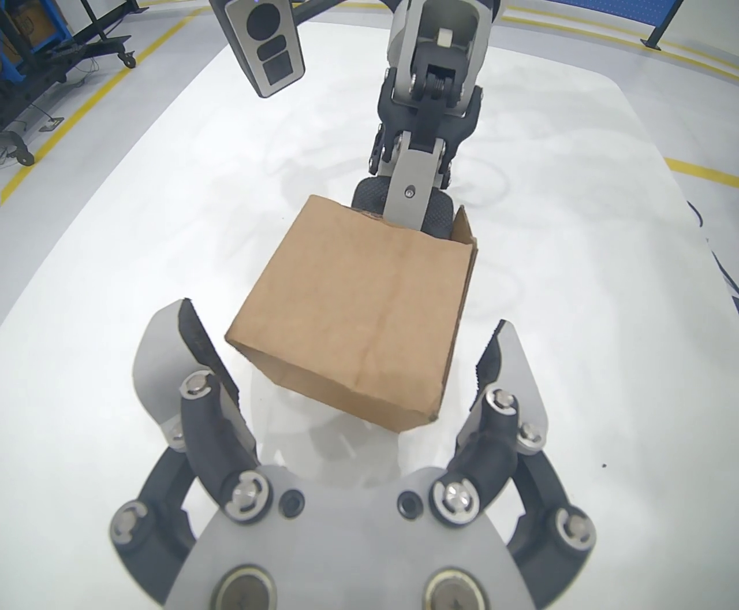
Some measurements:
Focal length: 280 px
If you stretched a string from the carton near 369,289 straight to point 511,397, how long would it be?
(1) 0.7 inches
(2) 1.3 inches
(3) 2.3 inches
3
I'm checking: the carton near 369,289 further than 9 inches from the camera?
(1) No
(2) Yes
1
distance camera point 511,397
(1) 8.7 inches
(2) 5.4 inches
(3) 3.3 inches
3
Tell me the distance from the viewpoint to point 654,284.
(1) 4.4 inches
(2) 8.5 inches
2
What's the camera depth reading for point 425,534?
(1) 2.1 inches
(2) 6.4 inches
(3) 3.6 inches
1
